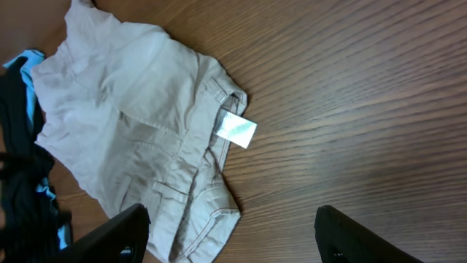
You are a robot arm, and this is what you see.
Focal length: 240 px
Q: How far ahead of the fingertips, along the approach axis, is the beige cloth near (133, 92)? A rough figure will do.
A: about 34 cm
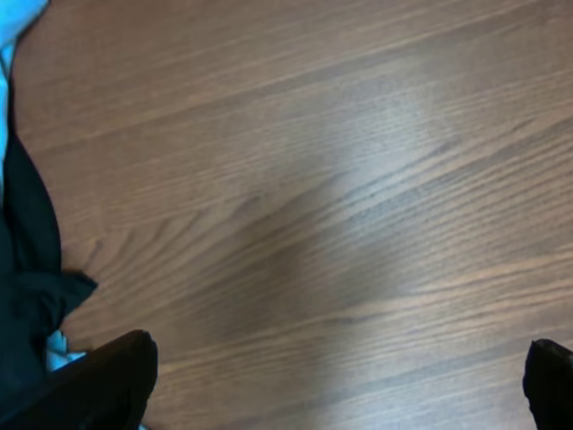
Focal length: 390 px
Q: How far ahead of the fingertips, along the approach axis, is the black garment near (20, 296)? A rough figure will do.
A: about 18 cm
